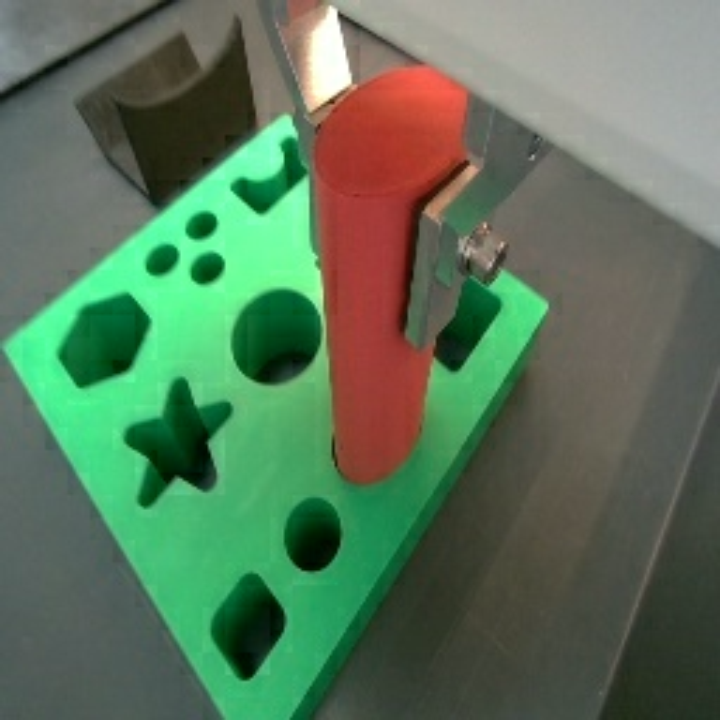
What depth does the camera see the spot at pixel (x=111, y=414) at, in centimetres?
23.0 cm
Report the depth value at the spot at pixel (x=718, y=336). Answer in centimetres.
30.9 cm
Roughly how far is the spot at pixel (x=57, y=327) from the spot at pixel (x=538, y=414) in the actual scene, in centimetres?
29.7 cm
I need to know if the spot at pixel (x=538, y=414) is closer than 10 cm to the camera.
No
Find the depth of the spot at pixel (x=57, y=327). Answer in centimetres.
25.6 cm
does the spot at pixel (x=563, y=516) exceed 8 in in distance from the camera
Yes
